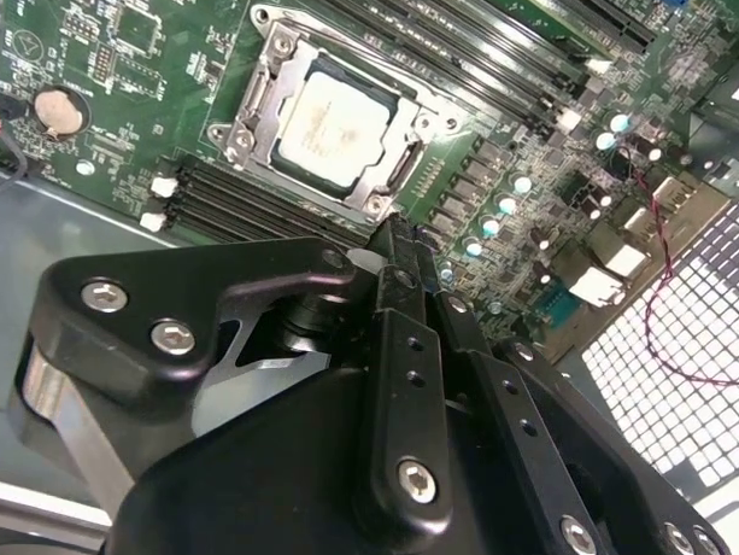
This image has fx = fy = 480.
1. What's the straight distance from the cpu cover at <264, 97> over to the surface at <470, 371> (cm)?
Around 16.2 cm
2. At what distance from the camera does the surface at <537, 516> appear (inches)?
Around 2.6 in
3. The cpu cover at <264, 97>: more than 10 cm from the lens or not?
Yes
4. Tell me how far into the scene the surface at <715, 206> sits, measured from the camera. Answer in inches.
Around 8.2 in
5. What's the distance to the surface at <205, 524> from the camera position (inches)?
Around 2.1 in
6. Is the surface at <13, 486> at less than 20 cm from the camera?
Yes
